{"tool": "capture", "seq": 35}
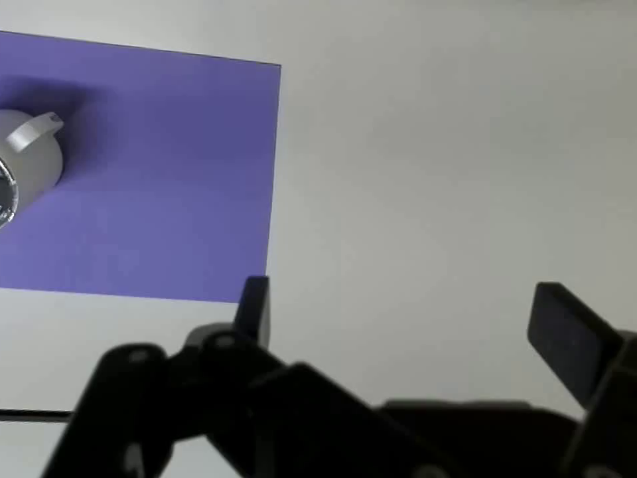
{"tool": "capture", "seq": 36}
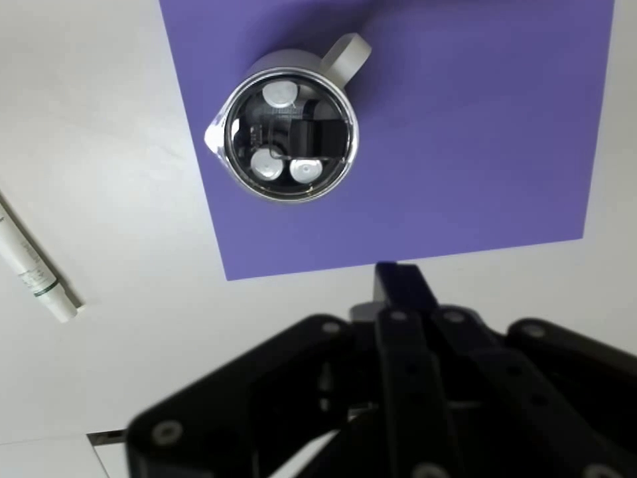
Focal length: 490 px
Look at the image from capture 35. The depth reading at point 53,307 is 53.8 cm.
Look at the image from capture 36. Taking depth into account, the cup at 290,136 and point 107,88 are 17.2 cm apart.
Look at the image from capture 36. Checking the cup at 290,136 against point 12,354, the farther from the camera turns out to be point 12,354.
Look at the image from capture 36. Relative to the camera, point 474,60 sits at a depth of 37.8 cm.
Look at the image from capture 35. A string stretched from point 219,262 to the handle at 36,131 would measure 21.9 cm.
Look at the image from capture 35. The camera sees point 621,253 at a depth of 57.8 cm.
